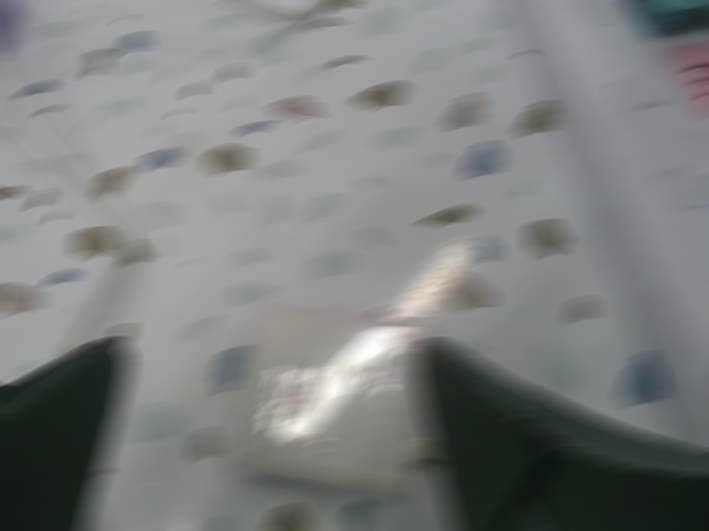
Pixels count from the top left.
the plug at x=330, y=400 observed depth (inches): 6.3
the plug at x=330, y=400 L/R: right
